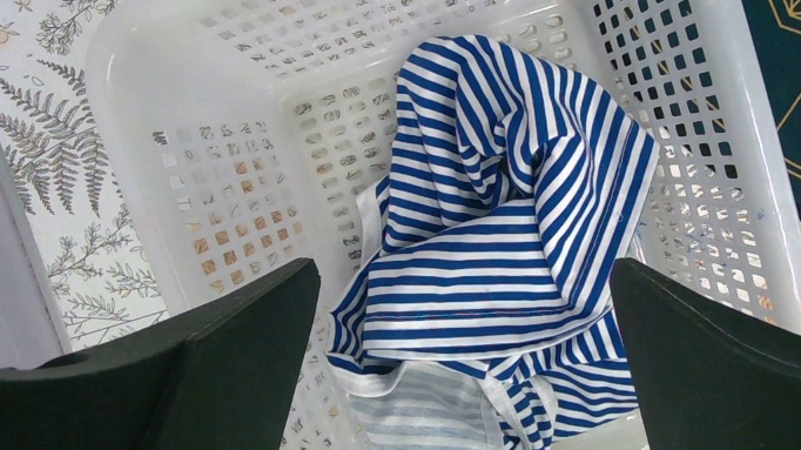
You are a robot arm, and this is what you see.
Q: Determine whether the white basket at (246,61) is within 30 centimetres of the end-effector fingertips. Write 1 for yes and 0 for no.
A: 1
